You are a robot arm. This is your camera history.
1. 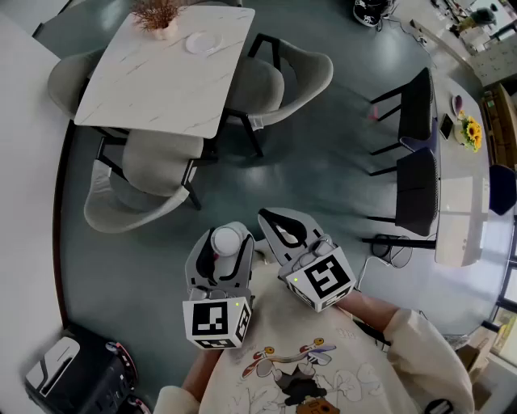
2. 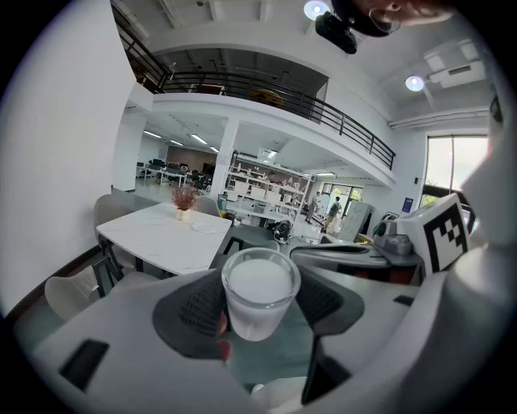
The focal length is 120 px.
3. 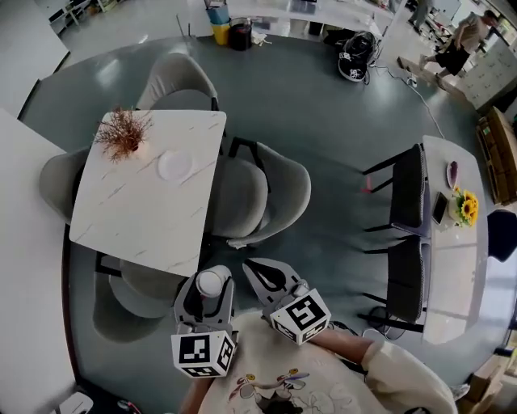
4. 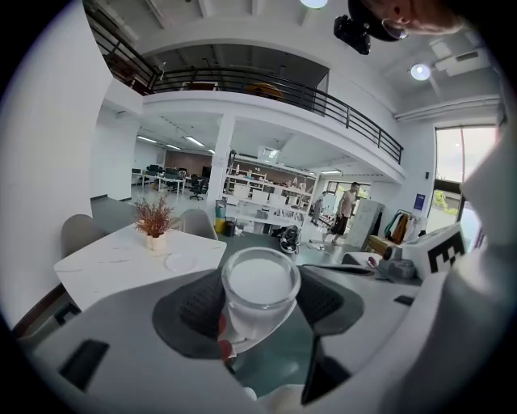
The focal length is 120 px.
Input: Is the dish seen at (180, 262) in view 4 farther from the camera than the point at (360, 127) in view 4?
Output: no
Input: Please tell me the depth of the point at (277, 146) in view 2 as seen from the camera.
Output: 4.09 m
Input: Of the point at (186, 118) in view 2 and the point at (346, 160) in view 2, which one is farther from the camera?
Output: the point at (186, 118) in view 2
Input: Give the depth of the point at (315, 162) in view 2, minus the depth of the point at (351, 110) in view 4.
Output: 2.46 m
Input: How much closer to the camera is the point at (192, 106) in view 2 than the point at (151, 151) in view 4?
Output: 2.64 m
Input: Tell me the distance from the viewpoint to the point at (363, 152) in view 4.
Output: 2.29 m
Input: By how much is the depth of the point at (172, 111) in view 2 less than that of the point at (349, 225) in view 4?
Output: 2.44 m
